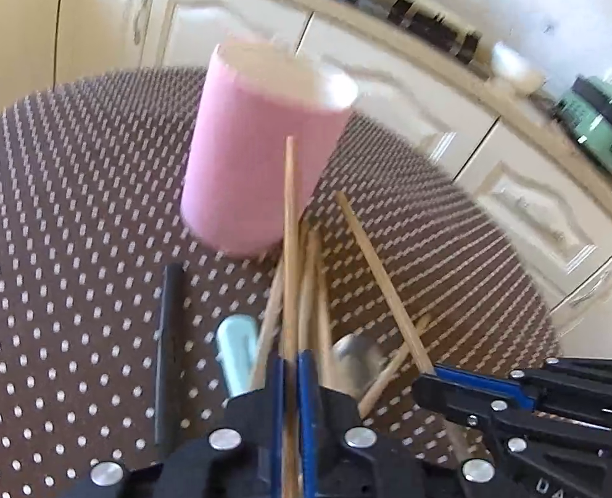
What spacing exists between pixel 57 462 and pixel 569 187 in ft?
2.714

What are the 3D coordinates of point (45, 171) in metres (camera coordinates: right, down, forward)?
(-0.178, -0.056, 0.213)

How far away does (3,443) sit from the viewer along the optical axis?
0.358 ft

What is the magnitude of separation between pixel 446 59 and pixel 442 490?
71.3cm

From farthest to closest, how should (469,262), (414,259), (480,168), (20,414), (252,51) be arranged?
(480,168), (469,262), (414,259), (252,51), (20,414)

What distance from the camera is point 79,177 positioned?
225mm

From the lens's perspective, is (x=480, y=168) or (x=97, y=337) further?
(x=480, y=168)

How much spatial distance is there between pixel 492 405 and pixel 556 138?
670 mm

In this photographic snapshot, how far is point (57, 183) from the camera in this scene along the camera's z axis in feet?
0.698

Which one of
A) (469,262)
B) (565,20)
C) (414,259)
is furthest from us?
(565,20)

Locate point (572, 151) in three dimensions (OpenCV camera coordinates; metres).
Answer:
(0.529, -0.198, 0.599)

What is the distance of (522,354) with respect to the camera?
0.277 meters

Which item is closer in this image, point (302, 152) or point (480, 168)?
point (302, 152)

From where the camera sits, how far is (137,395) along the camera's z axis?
0.506 feet

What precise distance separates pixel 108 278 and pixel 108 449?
0.302 feet

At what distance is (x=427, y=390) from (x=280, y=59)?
7.90 inches

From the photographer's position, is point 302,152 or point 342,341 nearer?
point 302,152

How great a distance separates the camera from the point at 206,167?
0.199 m

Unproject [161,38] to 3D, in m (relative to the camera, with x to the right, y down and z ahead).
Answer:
(-0.343, -0.520, 0.777)

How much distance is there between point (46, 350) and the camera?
0.147m

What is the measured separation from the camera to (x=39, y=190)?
203mm

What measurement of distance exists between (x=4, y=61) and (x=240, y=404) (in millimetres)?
1218

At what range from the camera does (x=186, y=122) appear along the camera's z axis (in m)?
0.308
